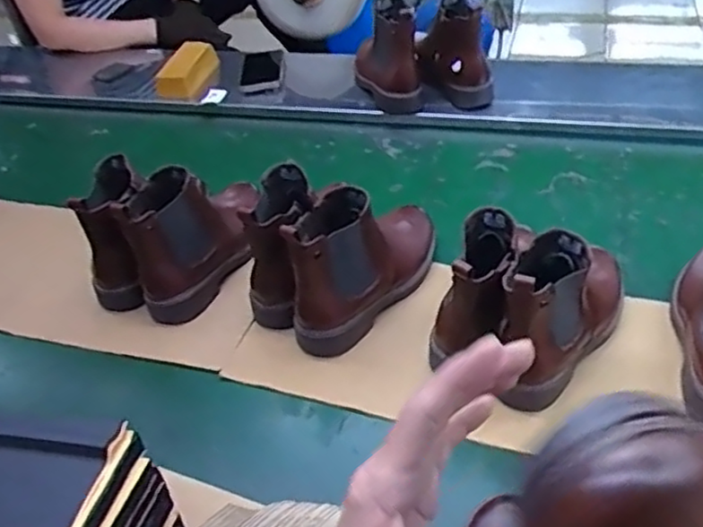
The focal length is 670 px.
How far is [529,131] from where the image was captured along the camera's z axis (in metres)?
1.09

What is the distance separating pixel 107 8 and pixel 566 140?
3.916ft

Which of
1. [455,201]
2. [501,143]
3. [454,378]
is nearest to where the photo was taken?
[454,378]

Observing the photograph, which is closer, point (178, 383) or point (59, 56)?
point (178, 383)

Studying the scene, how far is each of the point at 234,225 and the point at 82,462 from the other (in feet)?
1.49

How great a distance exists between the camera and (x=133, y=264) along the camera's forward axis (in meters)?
0.81

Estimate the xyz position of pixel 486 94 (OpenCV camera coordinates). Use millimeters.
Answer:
(226, -283, 1122)

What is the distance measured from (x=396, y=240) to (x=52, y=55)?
3.739ft

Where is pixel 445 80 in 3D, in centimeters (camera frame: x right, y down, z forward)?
(15.5, -30.4, 111.2)

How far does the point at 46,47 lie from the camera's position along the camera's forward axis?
161.3 cm

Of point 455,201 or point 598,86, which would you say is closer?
point 455,201

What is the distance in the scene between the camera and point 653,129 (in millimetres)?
1057

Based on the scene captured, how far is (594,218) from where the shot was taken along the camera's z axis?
902 mm

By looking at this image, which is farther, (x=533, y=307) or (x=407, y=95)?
(x=407, y=95)

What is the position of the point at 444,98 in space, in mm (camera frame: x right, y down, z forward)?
(157, -280, 1135)

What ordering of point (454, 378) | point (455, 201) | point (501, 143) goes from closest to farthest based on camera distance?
point (454, 378), point (455, 201), point (501, 143)

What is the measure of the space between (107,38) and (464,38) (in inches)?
35.23

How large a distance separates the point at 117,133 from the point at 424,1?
104.3 cm

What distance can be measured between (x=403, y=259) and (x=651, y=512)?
0.63 meters

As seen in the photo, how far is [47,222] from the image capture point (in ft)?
3.38

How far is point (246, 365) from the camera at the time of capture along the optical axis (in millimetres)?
773

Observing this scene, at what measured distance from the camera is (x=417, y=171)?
3.446ft

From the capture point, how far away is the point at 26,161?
123.9cm
